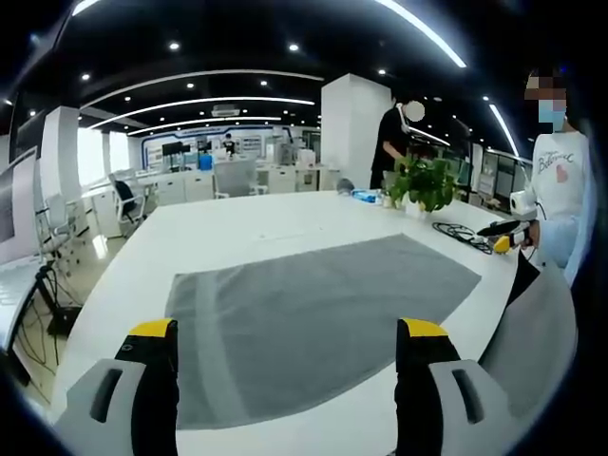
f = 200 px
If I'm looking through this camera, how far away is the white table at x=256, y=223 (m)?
It's 0.714m away.
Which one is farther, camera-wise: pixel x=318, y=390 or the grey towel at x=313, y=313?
The more distant is the grey towel at x=313, y=313.
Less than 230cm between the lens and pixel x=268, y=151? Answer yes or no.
no
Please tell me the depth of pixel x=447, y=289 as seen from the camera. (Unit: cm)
I'd estimate 35.7cm.
